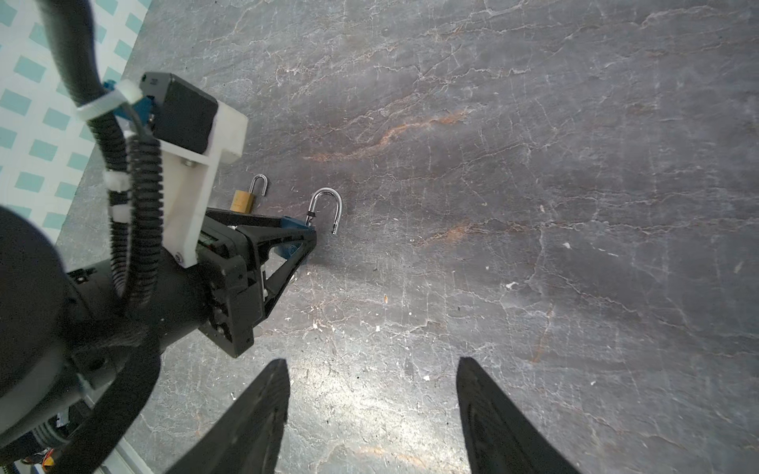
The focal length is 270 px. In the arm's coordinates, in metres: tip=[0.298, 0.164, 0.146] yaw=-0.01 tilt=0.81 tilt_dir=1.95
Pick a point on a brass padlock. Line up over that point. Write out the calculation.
Brass padlock: pixel (243, 200)
Where the gripper would land: (432, 336)
Offset right in the picture ≈ -0.208 m
Offset up in the picture ≈ 0.135 m
Picture right, in the arm's axes = (cos(yaw), sin(yaw)) = (cos(-0.01), sin(-0.01)) = (1.000, -0.010)
Picture up, in the arm's axes = (-sin(yaw), cos(yaw)) = (0.010, 1.000)
Move = offset right × picture right + offset up × picture up = -0.208 × (1.000, -0.010) + 0.135 × (0.010, 1.000) = (-0.207, 0.137) m
Target = tip + move = (0.298, 0.164) + (-0.207, 0.137) = (0.091, 0.301) m
Length of the move = √((-0.207)² + 0.137²) = 0.248 m
Lined up before moving (within 0.02 m)? 0.248 ≥ 0.02, so no
